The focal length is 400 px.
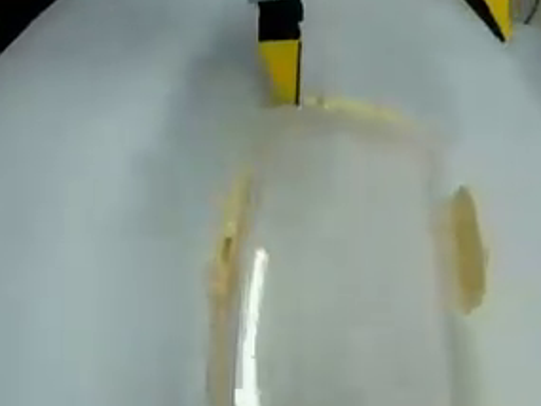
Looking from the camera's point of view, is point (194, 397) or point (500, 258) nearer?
point (194, 397)

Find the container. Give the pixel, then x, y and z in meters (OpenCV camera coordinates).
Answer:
(348, 308), at (0.033, 0.045, 0.164)

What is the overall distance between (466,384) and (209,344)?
0.11 meters

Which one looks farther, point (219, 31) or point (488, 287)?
point (219, 31)

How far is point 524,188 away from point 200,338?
216mm

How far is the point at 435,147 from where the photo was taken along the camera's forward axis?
0.771 feet

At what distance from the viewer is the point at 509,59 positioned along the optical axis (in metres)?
0.35

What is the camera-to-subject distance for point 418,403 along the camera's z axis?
139mm

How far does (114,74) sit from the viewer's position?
0.25 meters

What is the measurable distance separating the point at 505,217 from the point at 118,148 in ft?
0.73

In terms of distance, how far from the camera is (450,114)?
0.26 m

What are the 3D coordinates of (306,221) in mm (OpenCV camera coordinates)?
(17, 9, 190)

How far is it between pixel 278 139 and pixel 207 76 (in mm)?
74

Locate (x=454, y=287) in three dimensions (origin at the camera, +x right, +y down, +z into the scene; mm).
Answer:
(87, 39, 173)

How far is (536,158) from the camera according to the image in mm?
248

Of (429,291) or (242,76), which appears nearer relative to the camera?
(429,291)

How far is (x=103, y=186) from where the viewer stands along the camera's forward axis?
19.5cm

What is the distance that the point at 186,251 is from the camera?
0.576ft
